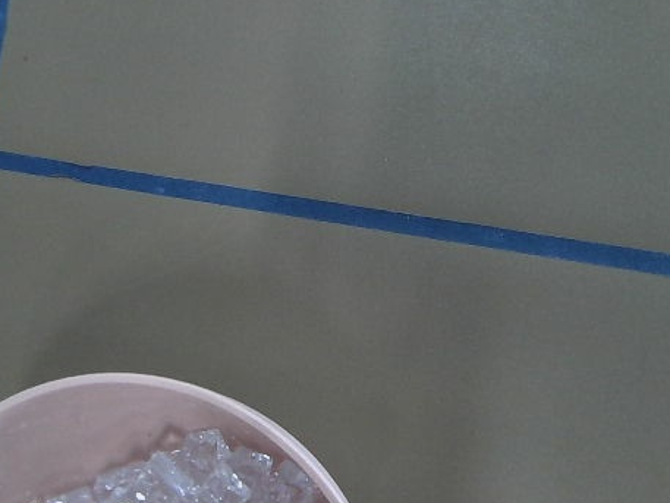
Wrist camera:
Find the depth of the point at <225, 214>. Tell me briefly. Looks like 0.346m.
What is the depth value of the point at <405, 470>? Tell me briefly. Close to 0.321m.
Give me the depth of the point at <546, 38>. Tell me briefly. 0.332m.
